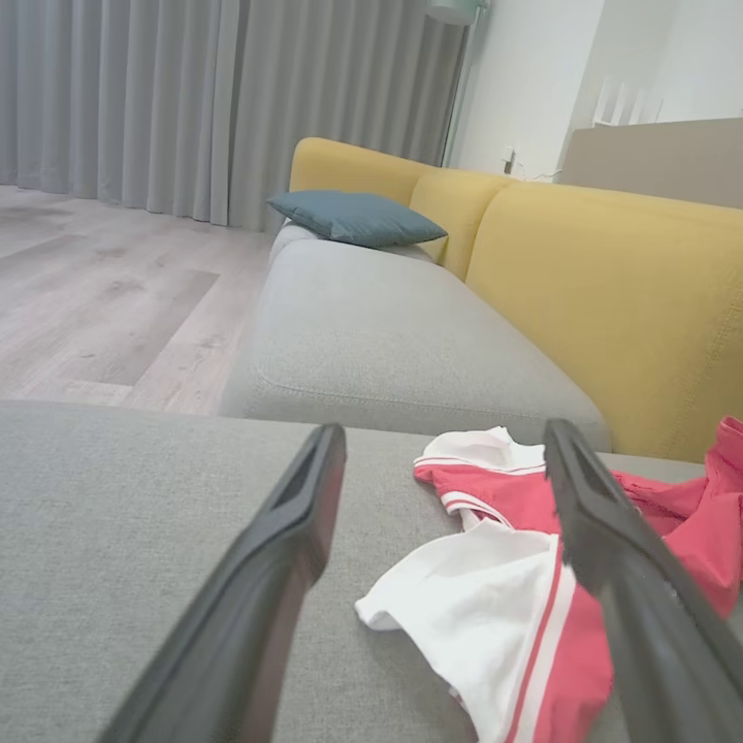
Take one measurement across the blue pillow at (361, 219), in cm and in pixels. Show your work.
Physical span ≈ 64.2 cm
Endpoints: (270, 204), (446, 233)
Span in pixels = √((446 − 270)² + (233 − 204)²) = 178 px
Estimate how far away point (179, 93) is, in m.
3.08
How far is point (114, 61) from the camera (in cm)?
294.6
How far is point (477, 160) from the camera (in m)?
2.79
